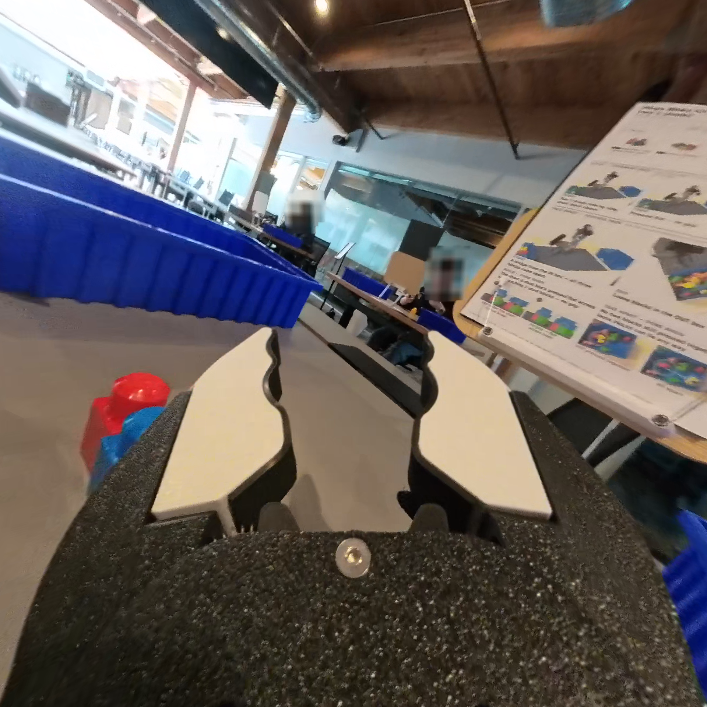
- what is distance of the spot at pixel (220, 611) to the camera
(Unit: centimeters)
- 4.3 centimeters.
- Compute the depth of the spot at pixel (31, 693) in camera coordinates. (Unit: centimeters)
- 3.9 centimeters.
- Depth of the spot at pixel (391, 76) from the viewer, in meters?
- 4.230 meters.
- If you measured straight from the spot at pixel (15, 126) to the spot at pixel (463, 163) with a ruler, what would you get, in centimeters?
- 442.1 centimeters.
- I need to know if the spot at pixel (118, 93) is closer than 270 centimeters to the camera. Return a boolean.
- False
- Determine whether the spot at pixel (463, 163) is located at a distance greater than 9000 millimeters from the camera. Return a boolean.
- False
